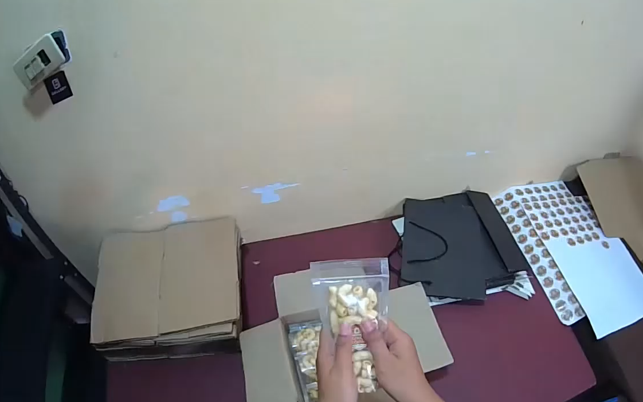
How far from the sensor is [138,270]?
748 millimetres

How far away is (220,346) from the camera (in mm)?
668

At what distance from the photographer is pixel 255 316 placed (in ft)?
2.703

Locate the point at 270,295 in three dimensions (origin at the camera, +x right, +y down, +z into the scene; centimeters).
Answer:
(-13.6, 23.6, 86.7)

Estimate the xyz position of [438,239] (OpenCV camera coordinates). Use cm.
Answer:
(29.4, 9.8, 84.8)

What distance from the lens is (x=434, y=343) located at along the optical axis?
62.0cm

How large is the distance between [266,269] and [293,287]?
198 millimetres

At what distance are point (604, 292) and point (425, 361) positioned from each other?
22.13 inches

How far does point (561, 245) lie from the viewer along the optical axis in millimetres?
818

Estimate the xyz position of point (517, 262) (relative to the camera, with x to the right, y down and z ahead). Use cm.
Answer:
(50.7, 15.9, 80.4)

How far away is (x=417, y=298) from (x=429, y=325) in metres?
0.060

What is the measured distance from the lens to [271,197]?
2.876 feet

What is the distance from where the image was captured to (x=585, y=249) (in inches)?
31.38

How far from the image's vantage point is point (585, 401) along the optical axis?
868mm

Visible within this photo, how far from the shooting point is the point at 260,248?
94.7cm
